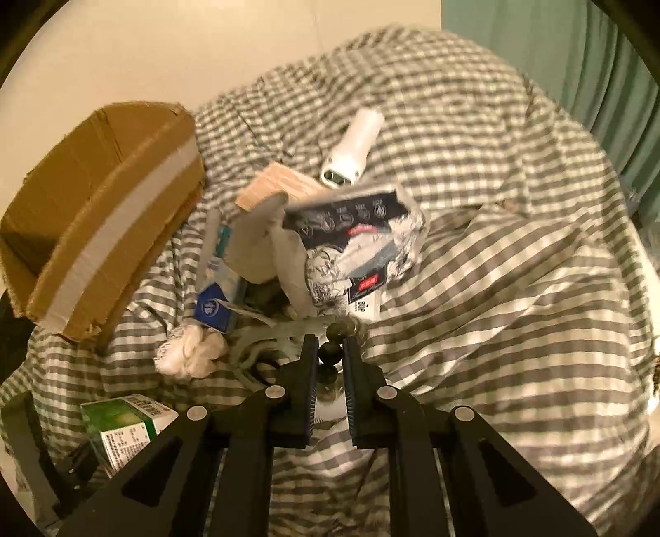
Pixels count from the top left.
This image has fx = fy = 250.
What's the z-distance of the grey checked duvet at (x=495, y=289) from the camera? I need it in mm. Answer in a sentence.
In camera coordinates, the grey checked duvet at (x=495, y=289) has a depth of 163 mm.
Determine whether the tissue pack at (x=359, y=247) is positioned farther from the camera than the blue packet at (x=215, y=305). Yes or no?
No
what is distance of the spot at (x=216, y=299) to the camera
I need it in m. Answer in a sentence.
Along the camera's viewing axis, the spot at (x=216, y=299) is 0.242 m out.
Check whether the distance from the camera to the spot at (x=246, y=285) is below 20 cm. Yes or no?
No
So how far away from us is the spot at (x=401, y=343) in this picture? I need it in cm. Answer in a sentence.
Along the camera's viewing axis, the spot at (x=401, y=343) is 20.4 cm out.
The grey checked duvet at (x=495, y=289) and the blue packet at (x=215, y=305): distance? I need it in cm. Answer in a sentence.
The 3D distance between the grey checked duvet at (x=495, y=289) and the blue packet at (x=215, y=305) comes to 25.6 cm.
